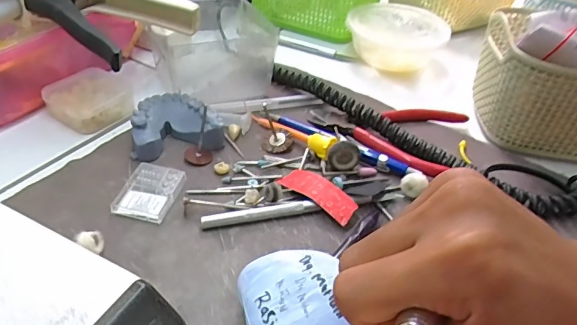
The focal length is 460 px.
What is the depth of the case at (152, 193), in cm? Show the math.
Opposite edges: (111, 212), (184, 172)
Actual span: about 5.6 cm
Span in the image = sqrt((184 - 111)^2 + (212 - 172)^2) = 83 px
Distance = focal length * actual span / span in the image = 460 * 5.6 / 83 = 31.0 cm
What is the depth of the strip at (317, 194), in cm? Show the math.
Opposite edges: (289, 173), (352, 215)
Actual span: about 5.2 cm
Span in the image = sqrt((352 - 289)^2 + (215 - 173)^2) = 76 px
Distance = focal length * actual span / span in the image = 460 * 5.2 / 76 = 31.5 cm
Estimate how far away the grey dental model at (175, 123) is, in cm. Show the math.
Opposite edges: (131, 129), (223, 128)
Actual span: about 7.0 cm
Span in the image = sqrt((223 - 131)^2 + (129 - 128)^2) = 92 px
Distance = focal length * actual span / span in the image = 460 * 7.0 / 92 = 35.0 cm
